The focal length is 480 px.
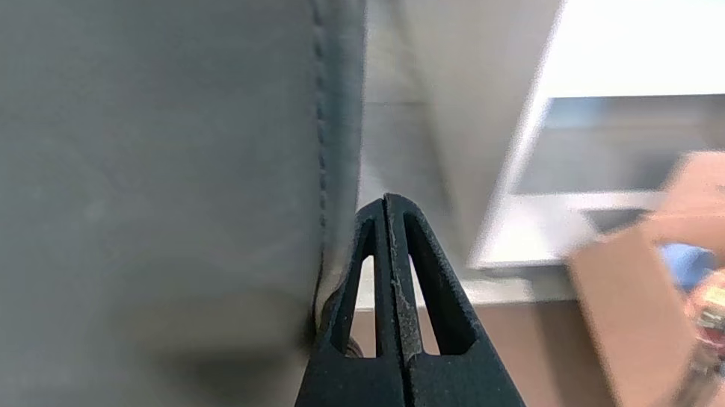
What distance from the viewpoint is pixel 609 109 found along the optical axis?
1.060 metres

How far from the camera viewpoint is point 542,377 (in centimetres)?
82.4

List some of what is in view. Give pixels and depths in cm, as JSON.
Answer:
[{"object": "cardboard box", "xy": [672, 287], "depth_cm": 68.2}]

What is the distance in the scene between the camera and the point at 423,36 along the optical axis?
128.5 centimetres

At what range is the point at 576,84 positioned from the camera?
22.85 inches

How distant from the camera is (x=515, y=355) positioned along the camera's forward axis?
0.845m

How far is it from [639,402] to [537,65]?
464 millimetres

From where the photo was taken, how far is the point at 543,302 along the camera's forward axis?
920mm

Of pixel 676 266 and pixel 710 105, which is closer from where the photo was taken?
pixel 676 266

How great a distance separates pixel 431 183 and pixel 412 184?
1.84 inches

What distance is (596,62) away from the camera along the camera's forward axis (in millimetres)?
608

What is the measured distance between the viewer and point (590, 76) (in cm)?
58.9

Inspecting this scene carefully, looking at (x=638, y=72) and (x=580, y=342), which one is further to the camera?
(x=580, y=342)

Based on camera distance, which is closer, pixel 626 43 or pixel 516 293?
pixel 626 43

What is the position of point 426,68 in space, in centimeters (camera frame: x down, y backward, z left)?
(-34.7, -125.7, -16.4)

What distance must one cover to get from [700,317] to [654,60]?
1.369 ft

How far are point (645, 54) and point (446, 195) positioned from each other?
528mm

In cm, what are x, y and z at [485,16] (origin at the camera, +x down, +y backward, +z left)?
(-29.9, -78.4, -19.6)
